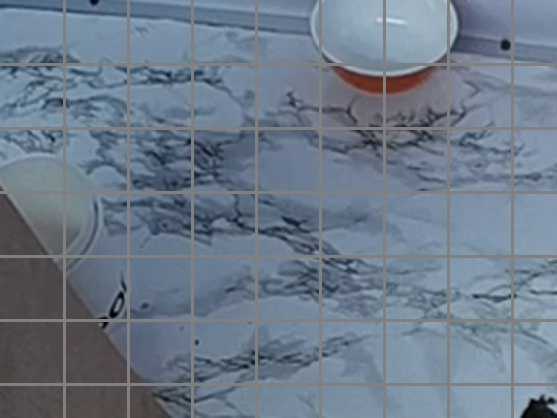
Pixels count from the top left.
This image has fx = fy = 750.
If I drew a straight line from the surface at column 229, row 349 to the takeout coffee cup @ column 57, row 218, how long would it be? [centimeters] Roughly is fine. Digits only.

15

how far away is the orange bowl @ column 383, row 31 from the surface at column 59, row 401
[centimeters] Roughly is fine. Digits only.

44

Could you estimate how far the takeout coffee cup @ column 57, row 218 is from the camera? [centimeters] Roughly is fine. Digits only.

44

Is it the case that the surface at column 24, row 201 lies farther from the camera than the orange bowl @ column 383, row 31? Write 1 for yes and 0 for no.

0

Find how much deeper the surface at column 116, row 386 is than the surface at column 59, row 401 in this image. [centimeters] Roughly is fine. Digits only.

9

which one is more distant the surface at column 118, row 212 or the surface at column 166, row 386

surface at column 118, row 212

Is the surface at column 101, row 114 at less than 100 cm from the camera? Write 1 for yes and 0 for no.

1

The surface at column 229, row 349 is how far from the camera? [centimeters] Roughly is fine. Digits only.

51

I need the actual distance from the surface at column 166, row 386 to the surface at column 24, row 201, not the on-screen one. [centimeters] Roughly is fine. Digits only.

16

